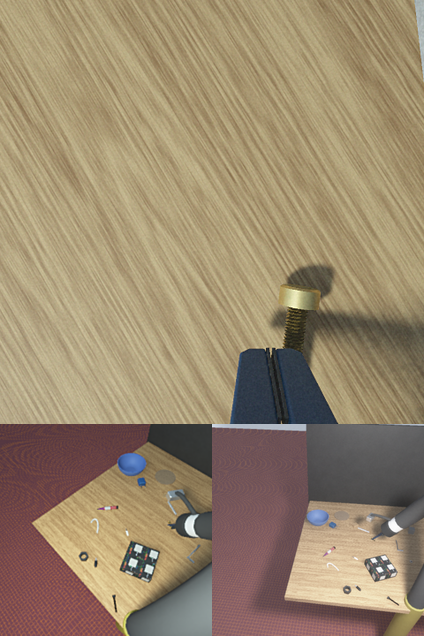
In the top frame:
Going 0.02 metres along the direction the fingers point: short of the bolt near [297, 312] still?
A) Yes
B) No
B
